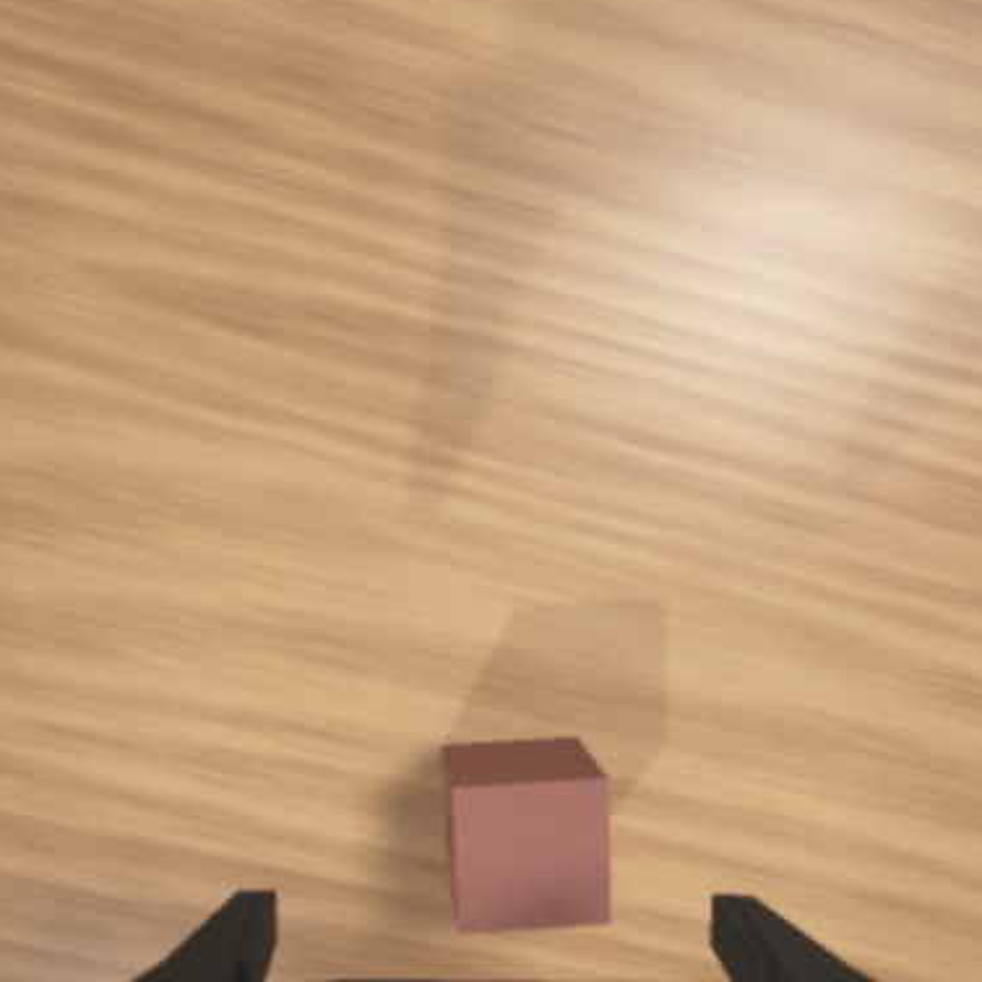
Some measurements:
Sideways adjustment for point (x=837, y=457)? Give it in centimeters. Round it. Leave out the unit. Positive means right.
7
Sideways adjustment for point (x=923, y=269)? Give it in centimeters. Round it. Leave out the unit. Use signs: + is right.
9
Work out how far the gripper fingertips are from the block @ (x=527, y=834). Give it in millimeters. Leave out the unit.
33
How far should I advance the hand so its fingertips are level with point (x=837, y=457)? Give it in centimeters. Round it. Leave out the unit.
6
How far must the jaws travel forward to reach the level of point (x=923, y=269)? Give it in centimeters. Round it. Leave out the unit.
6
